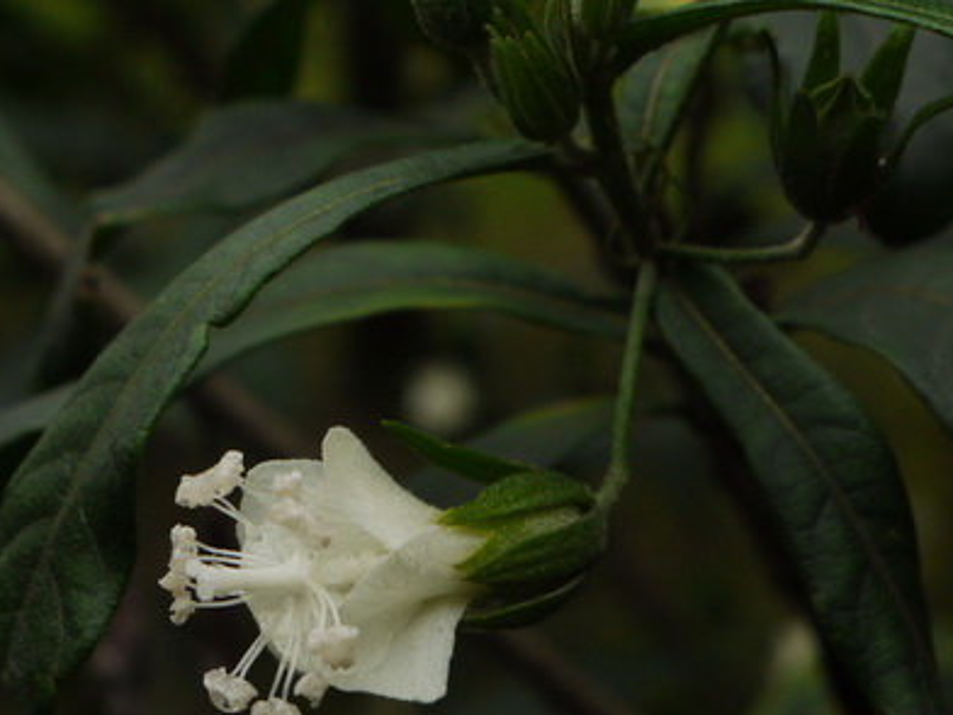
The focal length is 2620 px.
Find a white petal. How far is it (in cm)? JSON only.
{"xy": [409, 618], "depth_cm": 21.1}
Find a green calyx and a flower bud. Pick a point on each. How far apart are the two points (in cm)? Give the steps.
Green calyx: at (516, 531), depth ≈ 20.5 cm
Flower bud: at (842, 127), depth ≈ 20.9 cm
Difference across the image ≈ 4.2 cm
Depth difference = 20.9 - 20.5 = 0.4 cm
Total distance = √(difference across the image² + depth difference²) = √(4.2² + 0.4²) = 4.2 cm
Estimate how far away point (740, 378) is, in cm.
22.2
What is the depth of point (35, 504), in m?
0.21
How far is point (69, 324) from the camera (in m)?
0.26
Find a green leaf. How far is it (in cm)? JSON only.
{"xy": [273, 314], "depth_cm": 25.2}
